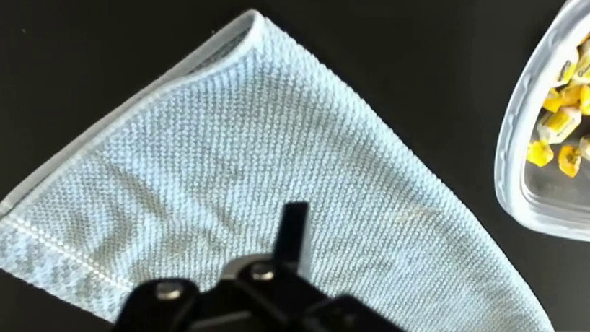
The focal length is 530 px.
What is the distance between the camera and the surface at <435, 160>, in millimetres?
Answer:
349 millimeters
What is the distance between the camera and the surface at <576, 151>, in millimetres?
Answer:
323 millimeters
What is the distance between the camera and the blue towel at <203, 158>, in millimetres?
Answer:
355 millimeters
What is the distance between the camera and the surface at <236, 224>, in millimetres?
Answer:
395 millimeters
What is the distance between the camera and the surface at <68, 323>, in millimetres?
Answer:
524 millimeters
